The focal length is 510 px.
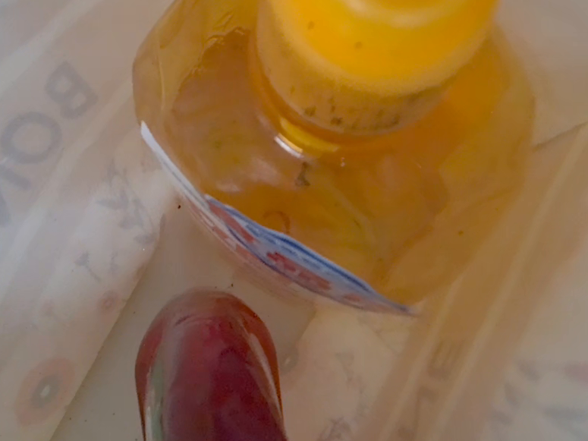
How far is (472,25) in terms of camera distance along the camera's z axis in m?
0.070

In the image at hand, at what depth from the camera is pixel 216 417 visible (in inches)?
3.64

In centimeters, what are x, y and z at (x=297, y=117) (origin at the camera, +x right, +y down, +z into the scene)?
(0.0, -1.6, 8.7)

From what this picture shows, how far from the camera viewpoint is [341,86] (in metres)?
0.073

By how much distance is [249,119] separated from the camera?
0.094m

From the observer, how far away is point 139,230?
212 mm

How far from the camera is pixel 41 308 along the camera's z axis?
17.8 cm

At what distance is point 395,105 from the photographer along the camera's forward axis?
0.077 metres

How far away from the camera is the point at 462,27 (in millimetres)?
69

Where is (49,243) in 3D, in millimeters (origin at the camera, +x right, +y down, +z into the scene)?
(-86, 7, 168)

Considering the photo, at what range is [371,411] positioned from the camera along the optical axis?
21.1 cm
